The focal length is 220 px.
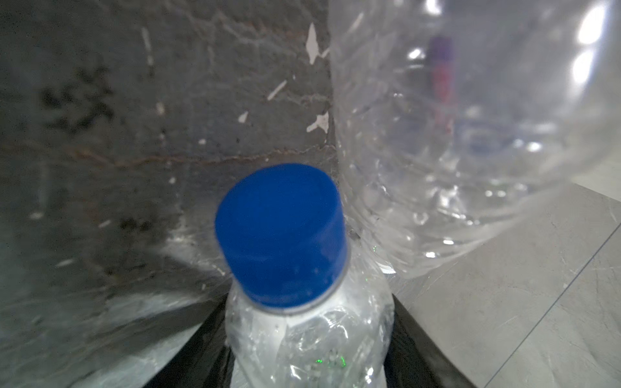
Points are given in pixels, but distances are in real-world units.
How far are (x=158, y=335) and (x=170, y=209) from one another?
0.050m

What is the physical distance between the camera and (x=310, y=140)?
83mm

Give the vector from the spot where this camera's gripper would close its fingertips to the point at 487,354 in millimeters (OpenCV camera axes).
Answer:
(375, 287, 366)

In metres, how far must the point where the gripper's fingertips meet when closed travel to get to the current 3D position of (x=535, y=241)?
0.558

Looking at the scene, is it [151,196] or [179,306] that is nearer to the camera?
[151,196]

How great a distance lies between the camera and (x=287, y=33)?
0.060 metres

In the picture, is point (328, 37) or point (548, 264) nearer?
point (328, 37)

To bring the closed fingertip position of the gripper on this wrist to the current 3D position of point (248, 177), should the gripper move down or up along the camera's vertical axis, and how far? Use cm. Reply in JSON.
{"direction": "up", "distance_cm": 5.3}

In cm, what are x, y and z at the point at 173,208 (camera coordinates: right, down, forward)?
(-3.9, 0.7, 6.2)

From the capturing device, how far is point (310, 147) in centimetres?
8.5

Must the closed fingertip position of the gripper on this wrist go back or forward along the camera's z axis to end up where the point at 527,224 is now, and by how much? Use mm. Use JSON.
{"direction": "forward", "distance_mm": 343}

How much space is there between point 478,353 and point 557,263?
0.236 m

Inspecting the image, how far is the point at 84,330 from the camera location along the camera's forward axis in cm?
6.1

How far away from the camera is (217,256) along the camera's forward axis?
0.080m

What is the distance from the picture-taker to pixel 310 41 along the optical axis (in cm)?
6.6

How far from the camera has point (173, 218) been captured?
63 millimetres

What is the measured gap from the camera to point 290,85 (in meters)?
0.068

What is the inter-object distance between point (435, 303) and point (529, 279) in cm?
19.2

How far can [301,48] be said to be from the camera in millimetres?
65

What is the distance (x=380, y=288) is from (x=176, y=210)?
0.234ft

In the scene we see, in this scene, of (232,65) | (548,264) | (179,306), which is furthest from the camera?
(548,264)

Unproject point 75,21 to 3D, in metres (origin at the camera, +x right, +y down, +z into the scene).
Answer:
(-0.040, -0.026, 0.037)

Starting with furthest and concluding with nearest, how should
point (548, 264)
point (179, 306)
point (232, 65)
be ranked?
point (548, 264) → point (179, 306) → point (232, 65)

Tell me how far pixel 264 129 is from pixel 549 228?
0.595m

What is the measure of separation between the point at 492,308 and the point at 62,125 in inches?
25.87

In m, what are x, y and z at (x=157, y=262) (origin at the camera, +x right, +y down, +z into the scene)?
(-0.047, 0.022, 0.066)
